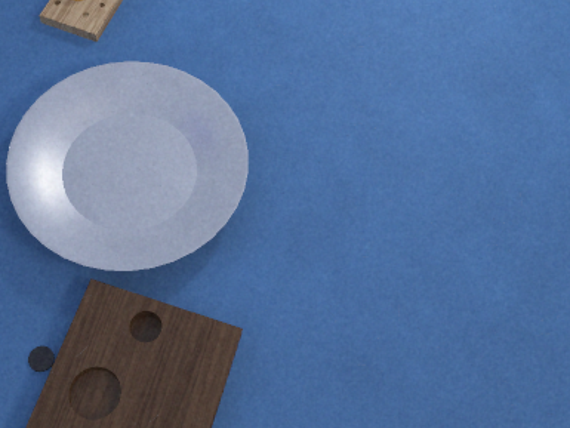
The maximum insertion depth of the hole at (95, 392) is 1 centimeter.
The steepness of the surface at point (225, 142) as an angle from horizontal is 29°.
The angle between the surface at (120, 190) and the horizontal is 0°.
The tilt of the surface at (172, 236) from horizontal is 27°.
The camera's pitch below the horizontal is 63°.
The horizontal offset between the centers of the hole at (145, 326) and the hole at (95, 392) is 6 centimeters.
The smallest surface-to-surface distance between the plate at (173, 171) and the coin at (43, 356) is 7 centimeters.
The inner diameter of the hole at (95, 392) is 4 centimeters.
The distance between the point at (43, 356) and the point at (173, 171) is 19 centimeters.
